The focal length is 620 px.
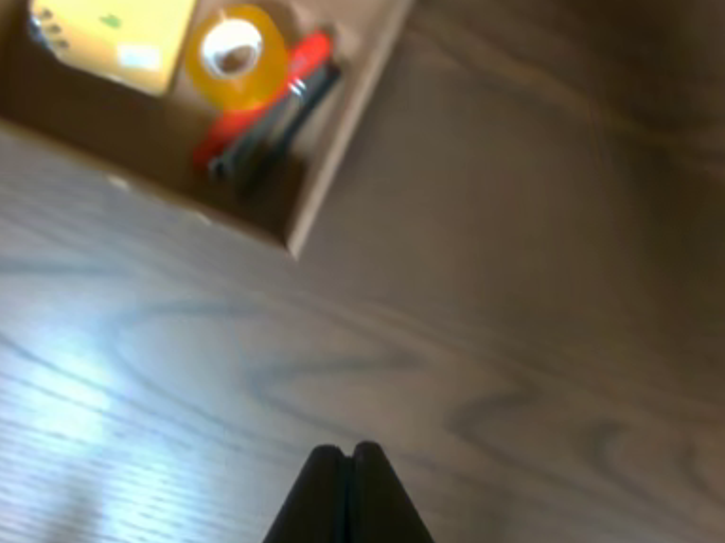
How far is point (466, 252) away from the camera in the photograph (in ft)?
1.313

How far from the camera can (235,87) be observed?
1.077 feet

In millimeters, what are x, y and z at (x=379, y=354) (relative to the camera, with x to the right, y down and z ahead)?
(11, 54, 400)

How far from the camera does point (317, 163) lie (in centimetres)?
31.7

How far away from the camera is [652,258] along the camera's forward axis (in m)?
0.423

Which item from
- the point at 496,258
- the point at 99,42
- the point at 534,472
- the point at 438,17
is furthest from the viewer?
the point at 534,472

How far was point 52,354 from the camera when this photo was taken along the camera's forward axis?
0.365 meters

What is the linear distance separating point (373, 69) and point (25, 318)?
0.252 m

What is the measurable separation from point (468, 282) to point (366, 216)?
8.0 cm

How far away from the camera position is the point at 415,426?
0.412 metres

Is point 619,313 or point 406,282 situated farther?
point 619,313

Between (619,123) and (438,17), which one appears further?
(619,123)

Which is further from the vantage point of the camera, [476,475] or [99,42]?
[476,475]

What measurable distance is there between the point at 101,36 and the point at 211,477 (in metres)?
0.275

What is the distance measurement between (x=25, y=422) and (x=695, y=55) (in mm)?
488

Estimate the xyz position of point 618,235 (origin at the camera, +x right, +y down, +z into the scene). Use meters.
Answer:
(0.171, -0.024, 0.416)

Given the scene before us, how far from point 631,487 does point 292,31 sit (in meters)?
0.387

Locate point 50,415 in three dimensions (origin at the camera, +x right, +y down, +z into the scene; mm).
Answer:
(-192, 89, 370)

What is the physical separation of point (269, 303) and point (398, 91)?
15.4cm

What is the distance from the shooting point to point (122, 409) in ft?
1.239

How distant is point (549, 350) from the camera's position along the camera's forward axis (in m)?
0.420

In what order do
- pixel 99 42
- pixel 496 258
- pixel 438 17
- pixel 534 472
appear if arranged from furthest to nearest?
pixel 534 472
pixel 496 258
pixel 438 17
pixel 99 42

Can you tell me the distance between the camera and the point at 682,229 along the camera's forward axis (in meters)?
0.424
